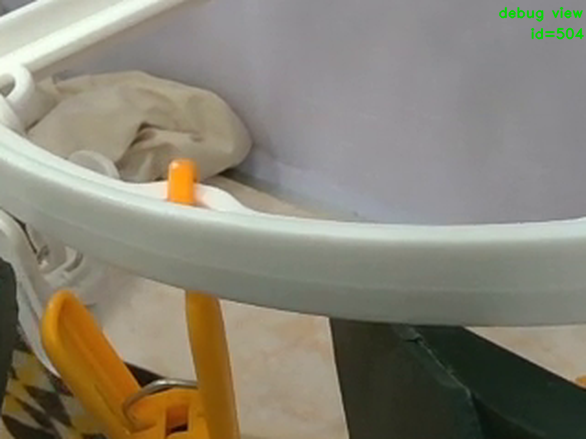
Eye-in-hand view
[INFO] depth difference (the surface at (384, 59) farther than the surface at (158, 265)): 20.1 in.
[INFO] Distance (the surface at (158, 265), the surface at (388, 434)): 1.6 in.
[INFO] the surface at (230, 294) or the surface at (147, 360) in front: The surface at (230, 294).
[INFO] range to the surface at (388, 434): 4.4 in.
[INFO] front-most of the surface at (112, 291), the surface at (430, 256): The surface at (430, 256).
